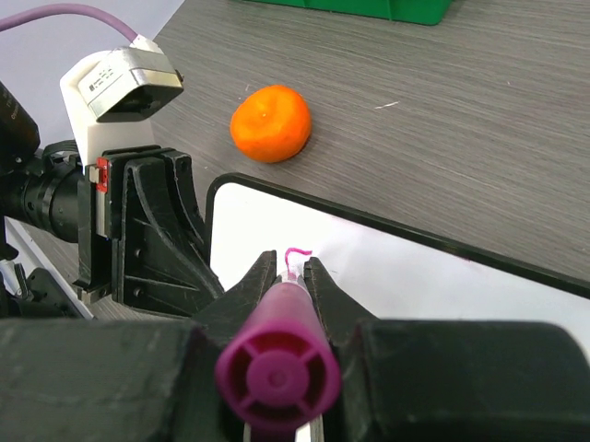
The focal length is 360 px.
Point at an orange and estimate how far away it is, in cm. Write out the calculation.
Location: (271, 123)
Endpoints: (235, 143), (307, 107)
Span in the image = sqrt((307 - 235)**2 + (143 - 107)**2) = 80 px
Physical span ~ 8.1 cm
Depth = focal length * physical span / span in the image = 360 * 8.1 / 80 = 36.5 cm
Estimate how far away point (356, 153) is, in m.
0.367
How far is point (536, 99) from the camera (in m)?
0.320
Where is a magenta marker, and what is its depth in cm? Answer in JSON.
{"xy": [277, 372], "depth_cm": 5.4}
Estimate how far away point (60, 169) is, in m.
0.240
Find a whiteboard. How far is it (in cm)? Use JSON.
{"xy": [400, 278], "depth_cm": 17.5}
